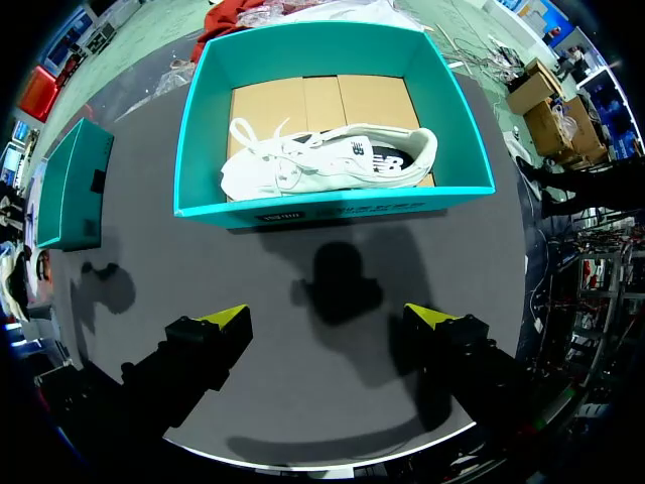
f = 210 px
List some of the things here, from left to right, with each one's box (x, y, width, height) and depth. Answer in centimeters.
teal shoe box: [173, 21, 322, 208]; 25.1 cm
white sneaker: [221, 118, 216, 83]; 23.4 cm
brown cardboard box: [231, 75, 188, 64]; 33.5 cm

